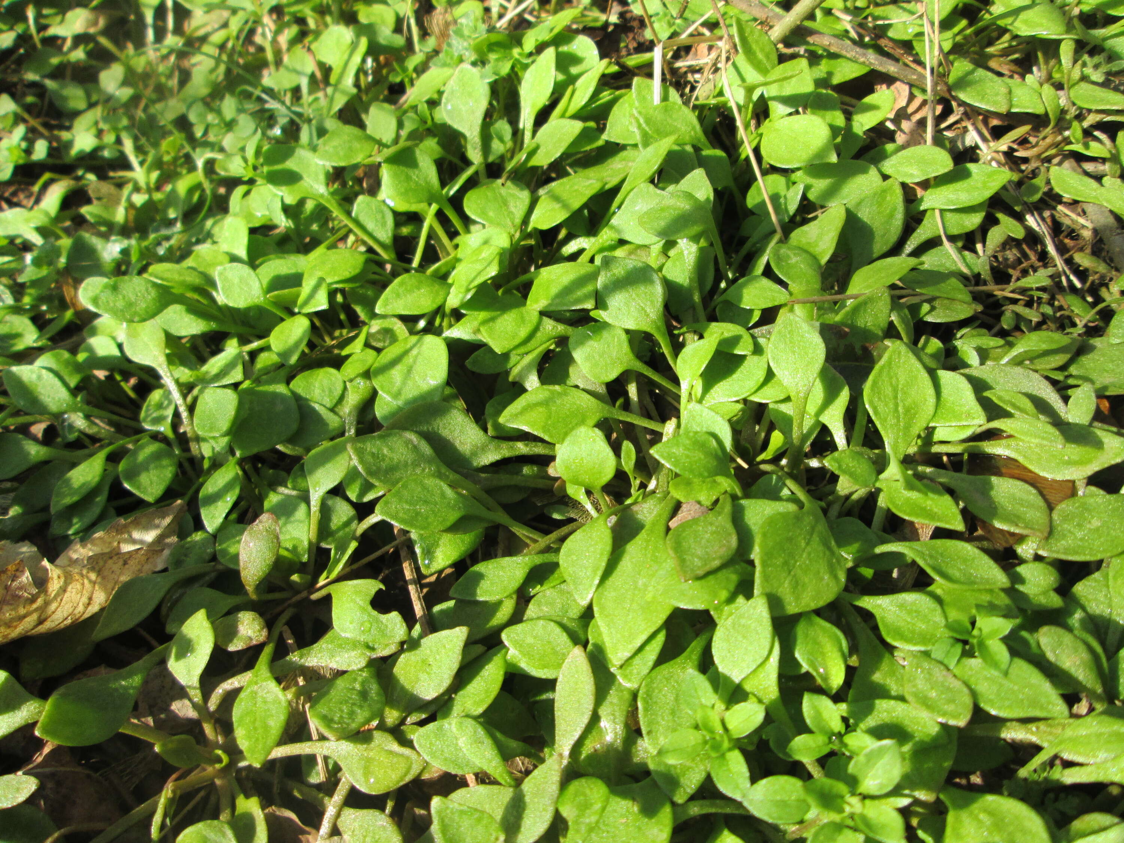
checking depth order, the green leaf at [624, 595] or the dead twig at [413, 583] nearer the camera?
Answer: the green leaf
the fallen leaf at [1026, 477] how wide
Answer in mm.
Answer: 29 mm
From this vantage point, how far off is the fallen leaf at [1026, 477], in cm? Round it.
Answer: 26 cm
